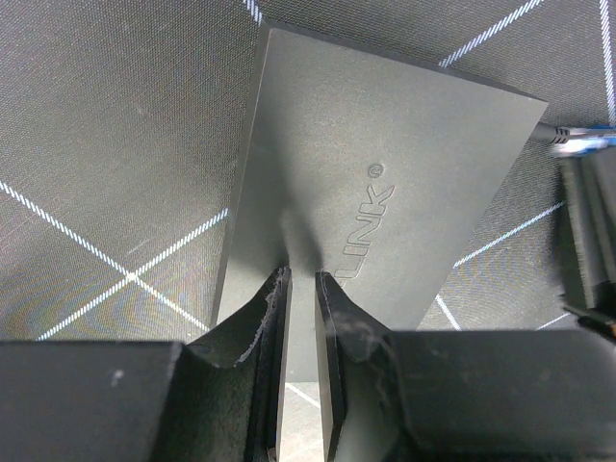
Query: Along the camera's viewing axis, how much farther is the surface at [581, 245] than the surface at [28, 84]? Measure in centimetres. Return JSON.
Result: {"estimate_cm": 6}
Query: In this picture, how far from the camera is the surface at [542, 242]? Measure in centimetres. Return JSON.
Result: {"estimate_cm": 21}
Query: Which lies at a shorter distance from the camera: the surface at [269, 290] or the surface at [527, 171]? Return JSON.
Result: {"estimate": "surface at [269, 290]"}
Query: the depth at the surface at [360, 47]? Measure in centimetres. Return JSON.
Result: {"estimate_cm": 12}
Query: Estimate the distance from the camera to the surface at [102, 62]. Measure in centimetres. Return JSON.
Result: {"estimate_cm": 12}
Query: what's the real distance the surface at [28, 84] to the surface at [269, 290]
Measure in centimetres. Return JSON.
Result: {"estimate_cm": 10}
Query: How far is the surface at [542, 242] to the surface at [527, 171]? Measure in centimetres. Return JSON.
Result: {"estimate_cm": 5}
